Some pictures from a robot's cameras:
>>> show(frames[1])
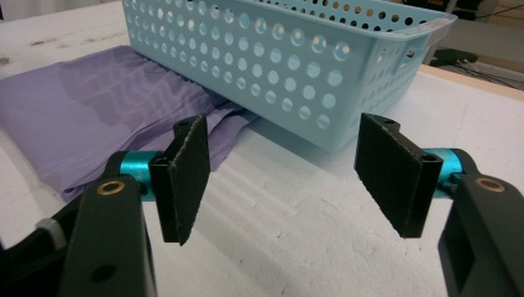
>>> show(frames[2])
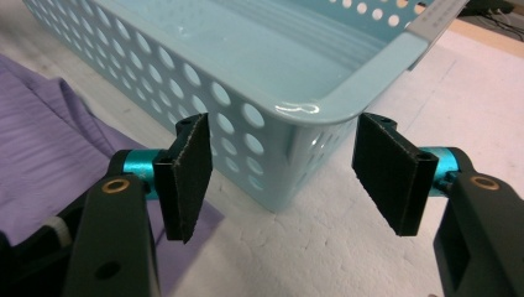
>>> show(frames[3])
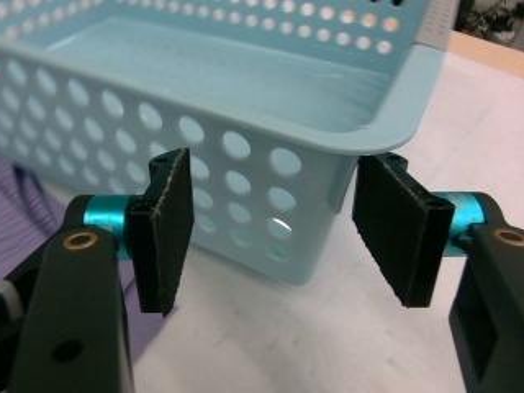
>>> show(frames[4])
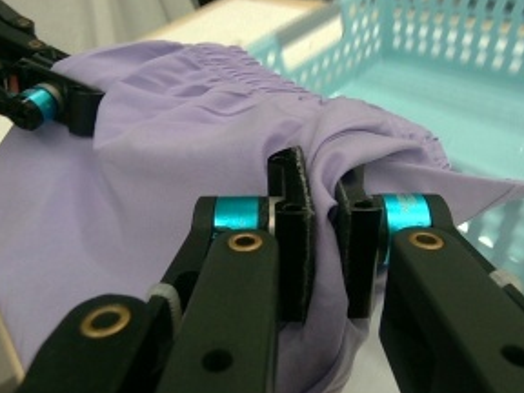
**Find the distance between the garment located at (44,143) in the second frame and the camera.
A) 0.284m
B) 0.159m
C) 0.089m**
B) 0.159m

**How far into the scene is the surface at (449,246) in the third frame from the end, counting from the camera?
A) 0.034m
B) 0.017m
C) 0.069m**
C) 0.069m

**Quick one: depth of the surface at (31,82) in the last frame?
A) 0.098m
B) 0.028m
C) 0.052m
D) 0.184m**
D) 0.184m

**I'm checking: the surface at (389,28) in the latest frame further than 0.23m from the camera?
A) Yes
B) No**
A) Yes

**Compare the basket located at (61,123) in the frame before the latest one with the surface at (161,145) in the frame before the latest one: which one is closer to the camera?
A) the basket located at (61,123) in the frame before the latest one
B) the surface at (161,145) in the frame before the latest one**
B) the surface at (161,145) in the frame before the latest one

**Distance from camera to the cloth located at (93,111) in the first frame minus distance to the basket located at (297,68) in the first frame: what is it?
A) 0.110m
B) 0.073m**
B) 0.073m

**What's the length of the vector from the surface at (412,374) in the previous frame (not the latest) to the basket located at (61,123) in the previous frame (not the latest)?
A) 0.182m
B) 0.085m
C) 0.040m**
A) 0.182m

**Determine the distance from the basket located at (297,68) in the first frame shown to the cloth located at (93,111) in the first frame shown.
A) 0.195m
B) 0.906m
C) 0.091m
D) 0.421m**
A) 0.195m

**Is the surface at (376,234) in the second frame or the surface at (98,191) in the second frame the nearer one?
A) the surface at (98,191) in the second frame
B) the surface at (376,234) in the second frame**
A) the surface at (98,191) in the second frame

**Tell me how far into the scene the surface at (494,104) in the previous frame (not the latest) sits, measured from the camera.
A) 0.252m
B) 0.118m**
A) 0.252m

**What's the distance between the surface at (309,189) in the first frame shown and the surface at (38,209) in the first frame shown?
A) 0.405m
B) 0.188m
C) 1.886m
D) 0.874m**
B) 0.188m

